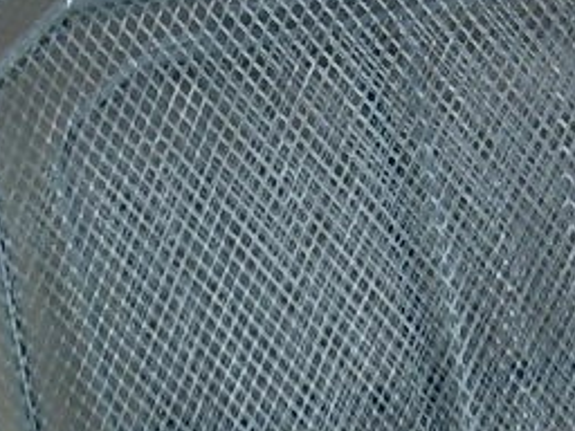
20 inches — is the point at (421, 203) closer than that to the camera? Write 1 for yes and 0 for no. 1
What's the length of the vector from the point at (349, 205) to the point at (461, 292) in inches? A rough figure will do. 2
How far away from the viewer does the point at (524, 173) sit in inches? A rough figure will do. 15
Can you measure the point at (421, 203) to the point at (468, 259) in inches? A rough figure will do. 1
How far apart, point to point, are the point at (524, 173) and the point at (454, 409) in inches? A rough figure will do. 3
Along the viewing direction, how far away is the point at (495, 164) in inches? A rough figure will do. 15
